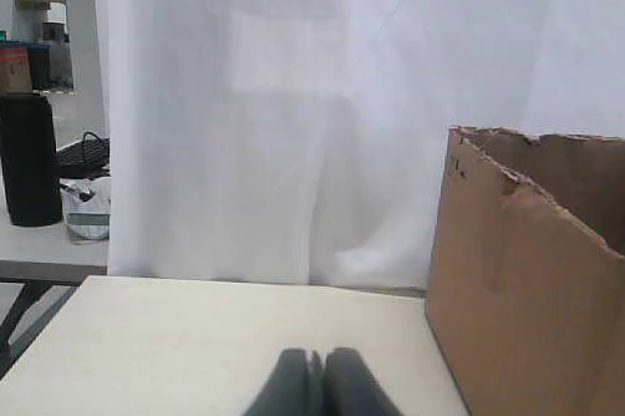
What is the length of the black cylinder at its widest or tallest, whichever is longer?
approx. 19.9cm
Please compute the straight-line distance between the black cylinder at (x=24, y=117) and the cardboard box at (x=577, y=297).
approx. 87.2cm
